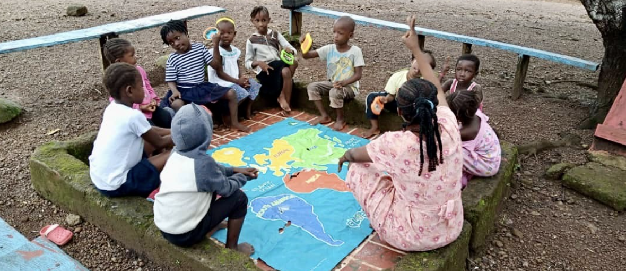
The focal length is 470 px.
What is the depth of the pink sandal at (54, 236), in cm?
329.5
